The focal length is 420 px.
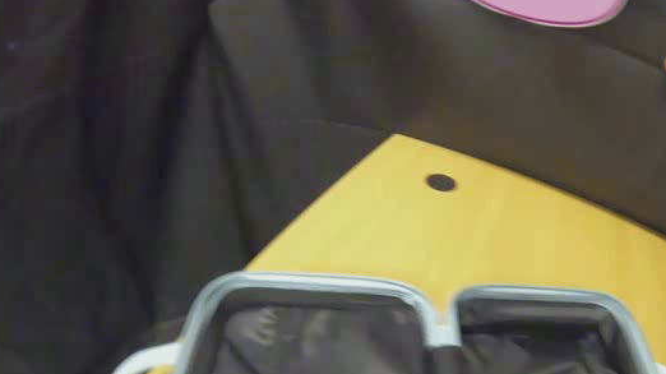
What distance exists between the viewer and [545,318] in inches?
14.76

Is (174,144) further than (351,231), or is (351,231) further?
(174,144)

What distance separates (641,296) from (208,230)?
0.923 m

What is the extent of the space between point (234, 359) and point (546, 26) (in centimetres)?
64.7

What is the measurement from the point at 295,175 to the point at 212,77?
0.335 metres

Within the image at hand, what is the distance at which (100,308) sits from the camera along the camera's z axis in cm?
74.3

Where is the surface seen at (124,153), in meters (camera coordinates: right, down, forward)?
(-0.386, -0.095, 0.698)

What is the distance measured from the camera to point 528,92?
616mm

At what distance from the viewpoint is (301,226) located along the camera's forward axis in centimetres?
57.5

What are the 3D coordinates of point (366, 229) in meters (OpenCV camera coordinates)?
(0.047, 0.067, 0.572)

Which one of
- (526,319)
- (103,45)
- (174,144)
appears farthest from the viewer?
(174,144)

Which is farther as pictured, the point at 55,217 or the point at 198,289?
the point at 198,289

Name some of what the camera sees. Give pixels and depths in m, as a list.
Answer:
- pale blue suitcase (416,305): 0.367 m

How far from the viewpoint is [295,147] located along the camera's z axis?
93.7cm

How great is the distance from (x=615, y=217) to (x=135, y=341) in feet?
3.708

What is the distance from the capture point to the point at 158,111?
2.413 feet

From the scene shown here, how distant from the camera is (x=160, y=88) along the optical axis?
71.3 cm

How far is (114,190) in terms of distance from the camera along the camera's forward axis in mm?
702
